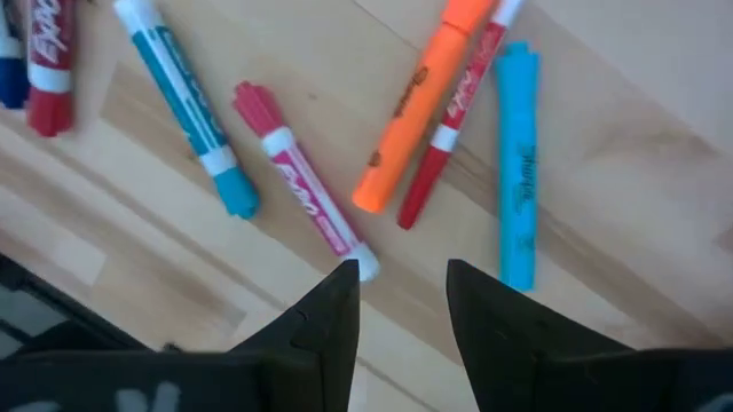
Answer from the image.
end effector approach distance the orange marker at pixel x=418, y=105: 3 inches
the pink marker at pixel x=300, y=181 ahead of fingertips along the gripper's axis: 3 inches
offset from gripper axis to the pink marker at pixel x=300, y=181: Left by 2 inches, up by 0 inches
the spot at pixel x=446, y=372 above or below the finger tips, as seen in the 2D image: Below
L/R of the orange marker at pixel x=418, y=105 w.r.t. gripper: Right
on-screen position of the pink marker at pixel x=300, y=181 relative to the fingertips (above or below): Above
